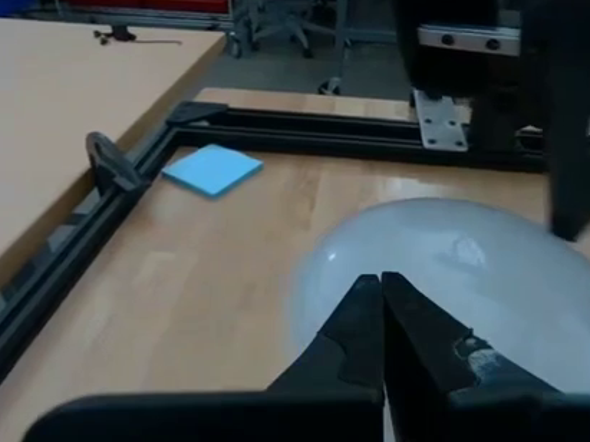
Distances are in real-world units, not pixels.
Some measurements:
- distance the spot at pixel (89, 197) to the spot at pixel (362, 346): 435 millimetres.
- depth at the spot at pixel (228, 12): 2740 millimetres.
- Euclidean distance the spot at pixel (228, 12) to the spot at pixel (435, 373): 2978 millimetres.
